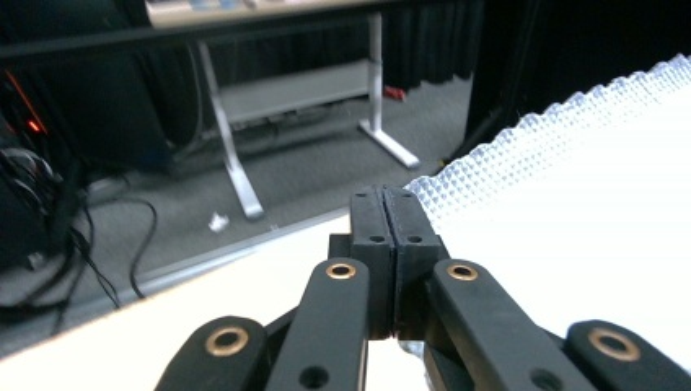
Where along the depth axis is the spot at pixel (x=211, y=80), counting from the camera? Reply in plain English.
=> The spot at pixel (x=211, y=80) appears at a camera distance of 52.9 inches.
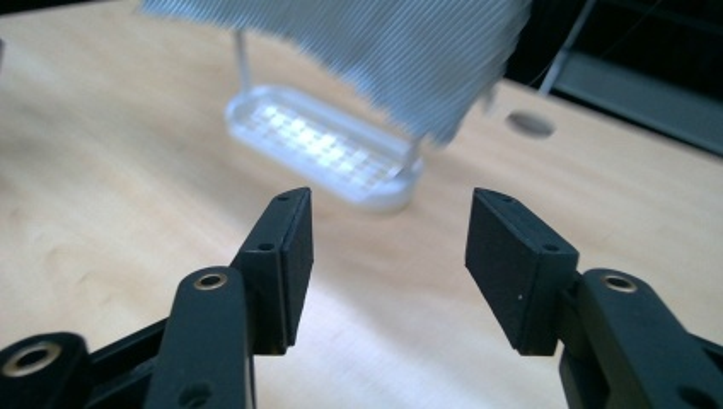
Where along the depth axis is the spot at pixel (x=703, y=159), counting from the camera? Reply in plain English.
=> The spot at pixel (x=703, y=159) appears at a camera distance of 15.1 inches.
